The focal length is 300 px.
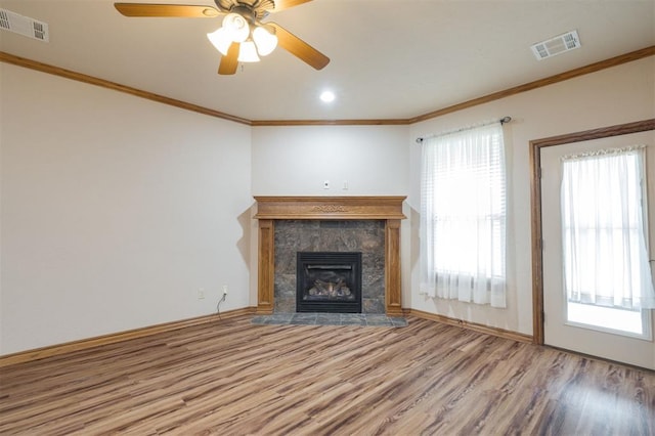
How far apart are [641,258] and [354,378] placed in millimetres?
2595

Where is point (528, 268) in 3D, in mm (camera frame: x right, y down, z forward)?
(2120, 534, 3146)

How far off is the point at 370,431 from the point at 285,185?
309 cm

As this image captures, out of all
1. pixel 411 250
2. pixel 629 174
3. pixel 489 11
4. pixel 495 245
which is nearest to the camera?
pixel 489 11

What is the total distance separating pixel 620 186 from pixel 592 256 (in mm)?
656

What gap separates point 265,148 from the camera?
4234 mm

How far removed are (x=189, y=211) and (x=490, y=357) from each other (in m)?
3.61

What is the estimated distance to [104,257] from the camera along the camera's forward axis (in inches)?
121

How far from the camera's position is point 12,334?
259cm

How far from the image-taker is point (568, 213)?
291cm

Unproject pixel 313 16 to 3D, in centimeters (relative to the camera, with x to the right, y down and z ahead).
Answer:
(-10, -142, 211)

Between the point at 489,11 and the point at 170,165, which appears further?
the point at 170,165

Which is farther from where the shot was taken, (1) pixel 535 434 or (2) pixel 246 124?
(2) pixel 246 124

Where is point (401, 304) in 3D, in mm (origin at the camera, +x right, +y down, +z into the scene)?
(1011, 1178, 4066)

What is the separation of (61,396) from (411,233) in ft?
12.4

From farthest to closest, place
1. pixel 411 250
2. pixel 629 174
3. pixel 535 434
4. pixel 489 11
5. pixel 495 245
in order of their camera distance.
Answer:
pixel 411 250 > pixel 495 245 > pixel 629 174 > pixel 489 11 > pixel 535 434

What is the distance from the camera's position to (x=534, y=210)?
3.09 meters

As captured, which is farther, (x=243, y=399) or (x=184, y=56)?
(x=184, y=56)

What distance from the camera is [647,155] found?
251cm

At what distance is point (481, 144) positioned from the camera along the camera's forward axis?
344 cm

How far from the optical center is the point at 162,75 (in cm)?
296

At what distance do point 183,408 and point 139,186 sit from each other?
2375mm

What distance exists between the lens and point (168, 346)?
3.02 m
